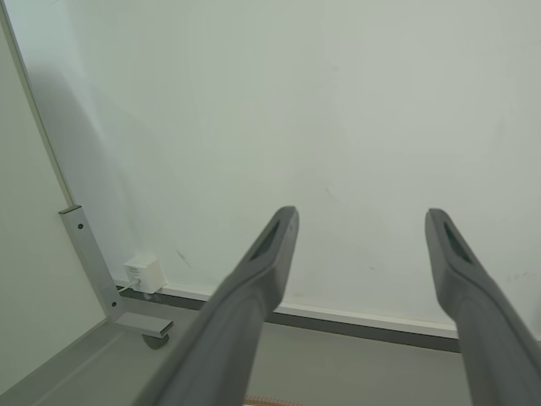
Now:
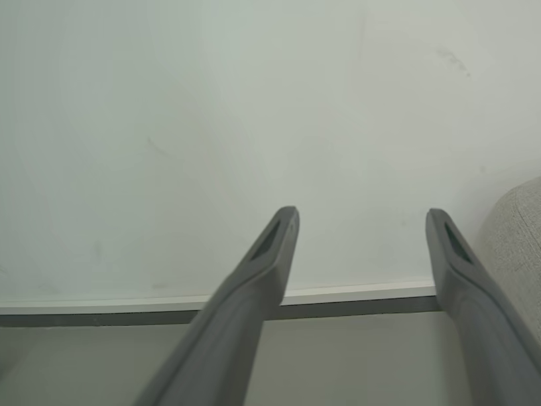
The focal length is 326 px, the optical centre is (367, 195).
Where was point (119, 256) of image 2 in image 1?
hidden
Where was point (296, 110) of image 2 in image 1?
[440, 183]
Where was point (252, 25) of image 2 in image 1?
[422, 125]
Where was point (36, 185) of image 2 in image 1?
[238, 207]
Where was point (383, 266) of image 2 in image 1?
hidden
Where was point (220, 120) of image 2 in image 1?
[382, 183]
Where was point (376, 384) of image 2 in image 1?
out of view
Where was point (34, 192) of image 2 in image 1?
[234, 212]
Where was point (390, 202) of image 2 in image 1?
[500, 261]
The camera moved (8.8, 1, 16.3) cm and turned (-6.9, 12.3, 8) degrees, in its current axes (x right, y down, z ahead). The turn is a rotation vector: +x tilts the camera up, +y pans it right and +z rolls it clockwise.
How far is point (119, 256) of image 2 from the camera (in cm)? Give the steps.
In image 1: hidden, so can't triangulate
Depth by eye ≈ 57.6 cm
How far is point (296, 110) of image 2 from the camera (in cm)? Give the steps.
In image 1: (440, 183)
Lens distortion: small
With the camera's turn undone = (440, 183) rotated by (6.9, -12.3, -8) degrees = (364, 139)
Shift in x = 364 - 296 = 68 px
Pixels from centre = 364 - 367 = -3 px
Depth = (focal length × move right - pixels from centre × move ahead) / shift = (326 × 8.8 - (-3) × 16.3) / 68 = (2868.8 - (-48.9)) / 68 = 2917.7 / 68 = 42.9 cm
